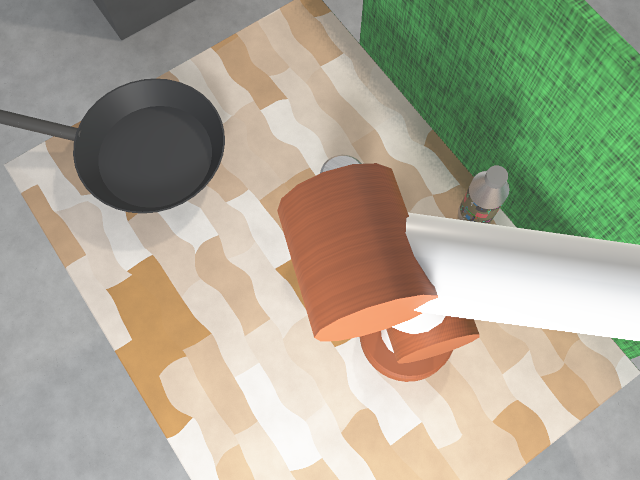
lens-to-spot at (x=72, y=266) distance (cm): 103.5
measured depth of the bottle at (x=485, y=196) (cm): 95.5
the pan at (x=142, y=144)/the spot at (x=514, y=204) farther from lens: spot at (x=514, y=204)
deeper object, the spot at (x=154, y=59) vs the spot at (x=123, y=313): spot at (x=154, y=59)
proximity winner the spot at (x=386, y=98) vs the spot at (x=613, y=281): spot at (x=613, y=281)
